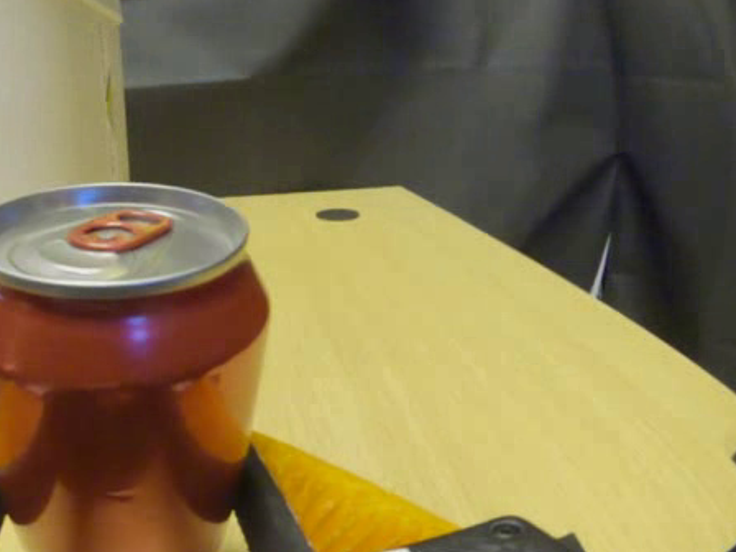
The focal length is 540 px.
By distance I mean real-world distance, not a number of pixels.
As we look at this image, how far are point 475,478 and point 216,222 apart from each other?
0.198 meters

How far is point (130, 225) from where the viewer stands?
0.313 feet

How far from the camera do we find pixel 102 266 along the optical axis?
0.079m

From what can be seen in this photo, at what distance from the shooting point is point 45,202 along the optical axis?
0.097 m

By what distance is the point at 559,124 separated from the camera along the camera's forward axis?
84.8cm

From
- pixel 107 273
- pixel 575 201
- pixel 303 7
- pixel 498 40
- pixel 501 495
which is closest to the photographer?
pixel 107 273

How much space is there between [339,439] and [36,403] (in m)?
0.200

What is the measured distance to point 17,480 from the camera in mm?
88

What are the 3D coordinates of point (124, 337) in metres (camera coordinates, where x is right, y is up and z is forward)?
(-0.038, -0.012, 0.076)

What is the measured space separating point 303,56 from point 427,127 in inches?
9.12

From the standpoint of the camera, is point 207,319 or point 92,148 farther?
point 92,148

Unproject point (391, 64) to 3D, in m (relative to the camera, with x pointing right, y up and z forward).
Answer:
(0.060, 0.355, 0.758)

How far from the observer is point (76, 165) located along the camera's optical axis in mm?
219

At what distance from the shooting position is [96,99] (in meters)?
0.241

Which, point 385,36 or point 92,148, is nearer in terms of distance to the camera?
point 92,148

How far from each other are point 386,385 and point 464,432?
0.063 meters

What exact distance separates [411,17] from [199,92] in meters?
0.364

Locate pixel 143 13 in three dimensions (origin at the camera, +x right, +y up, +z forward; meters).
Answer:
(-0.304, 0.451, 0.644)

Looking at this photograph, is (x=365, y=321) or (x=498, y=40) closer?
(x=365, y=321)

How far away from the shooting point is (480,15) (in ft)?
2.468

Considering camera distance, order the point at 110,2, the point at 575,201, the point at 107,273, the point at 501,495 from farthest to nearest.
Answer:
the point at 575,201 > the point at 110,2 > the point at 501,495 > the point at 107,273

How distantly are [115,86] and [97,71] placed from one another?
0.189ft

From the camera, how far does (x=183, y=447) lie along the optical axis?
9.2 cm
